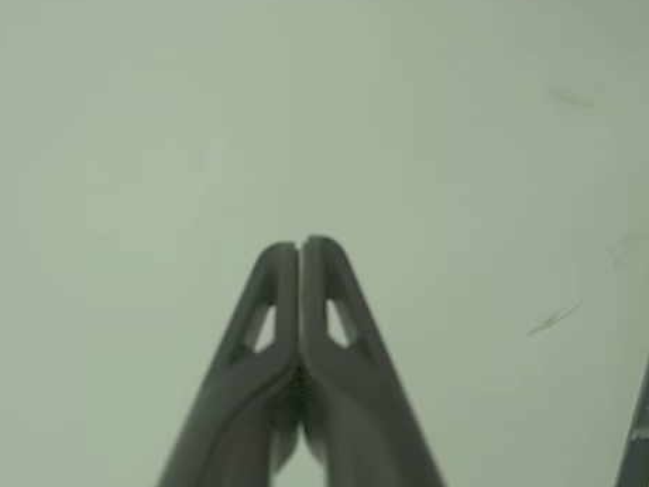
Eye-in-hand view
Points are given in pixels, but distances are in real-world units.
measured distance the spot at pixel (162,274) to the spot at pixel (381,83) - 10 in
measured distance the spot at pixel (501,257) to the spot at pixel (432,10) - 10 in
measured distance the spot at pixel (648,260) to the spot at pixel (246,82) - 18 in
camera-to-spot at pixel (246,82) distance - 21 in
